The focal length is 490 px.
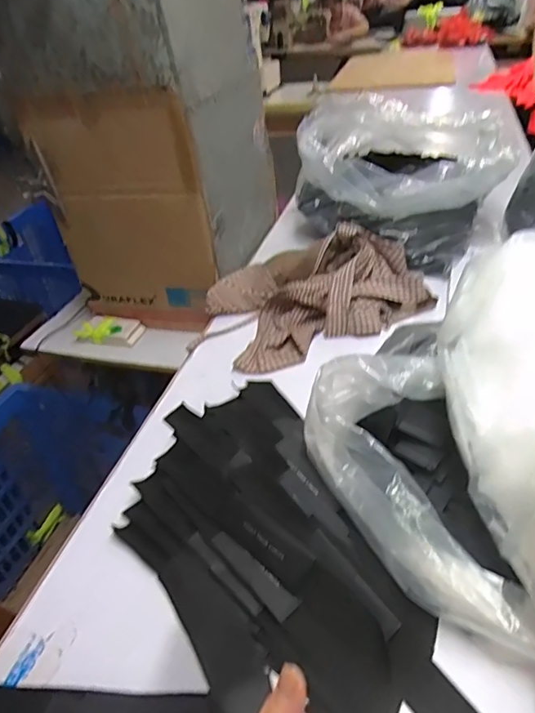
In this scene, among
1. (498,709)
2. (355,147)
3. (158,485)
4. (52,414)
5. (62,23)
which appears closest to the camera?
(498,709)

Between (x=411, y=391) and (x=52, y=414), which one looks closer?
(x=411, y=391)

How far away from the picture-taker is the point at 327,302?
0.79 meters

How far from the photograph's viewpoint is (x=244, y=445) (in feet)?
1.76

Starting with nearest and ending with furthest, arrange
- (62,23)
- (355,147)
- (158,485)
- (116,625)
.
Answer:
(116,625)
(158,485)
(62,23)
(355,147)

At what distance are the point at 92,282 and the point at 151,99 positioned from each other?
1.171 ft

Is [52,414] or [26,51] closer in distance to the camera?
[26,51]

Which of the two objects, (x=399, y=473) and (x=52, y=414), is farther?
(x=52, y=414)

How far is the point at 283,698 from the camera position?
10.81 inches

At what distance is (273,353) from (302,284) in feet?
0.40

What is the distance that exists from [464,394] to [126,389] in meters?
0.81

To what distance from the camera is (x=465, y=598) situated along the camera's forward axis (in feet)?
1.31

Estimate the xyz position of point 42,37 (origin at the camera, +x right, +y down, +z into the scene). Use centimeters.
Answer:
(-32.3, -45.9, 71.0)

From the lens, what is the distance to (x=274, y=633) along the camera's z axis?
16.81 inches

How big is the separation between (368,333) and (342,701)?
0.50 metres

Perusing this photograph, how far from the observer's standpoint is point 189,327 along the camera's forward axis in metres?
1.01

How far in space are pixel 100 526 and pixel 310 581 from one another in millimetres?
243

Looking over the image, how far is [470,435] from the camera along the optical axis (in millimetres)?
441

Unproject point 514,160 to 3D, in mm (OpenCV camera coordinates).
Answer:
(455, -360, 903)

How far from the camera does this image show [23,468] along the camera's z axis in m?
1.23

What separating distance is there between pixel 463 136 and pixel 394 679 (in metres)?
0.97

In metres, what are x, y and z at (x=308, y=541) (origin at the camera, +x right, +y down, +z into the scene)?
(0.038, 0.171, 0.457)

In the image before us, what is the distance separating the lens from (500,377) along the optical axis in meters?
0.42
